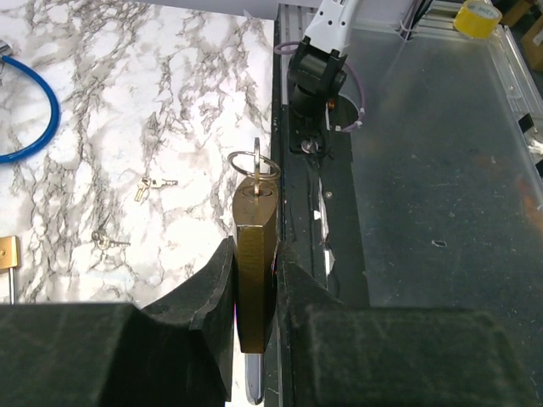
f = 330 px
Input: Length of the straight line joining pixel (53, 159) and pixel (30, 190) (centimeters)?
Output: Around 5.9 centimeters
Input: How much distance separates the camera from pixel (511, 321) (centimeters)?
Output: Around 50.4 centimeters
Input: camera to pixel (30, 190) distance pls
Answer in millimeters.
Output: Around 490 millimeters
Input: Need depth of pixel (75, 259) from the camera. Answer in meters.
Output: Around 0.456 meters
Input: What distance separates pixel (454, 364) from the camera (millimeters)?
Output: Around 30 millimeters
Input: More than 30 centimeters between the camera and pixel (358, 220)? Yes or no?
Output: Yes
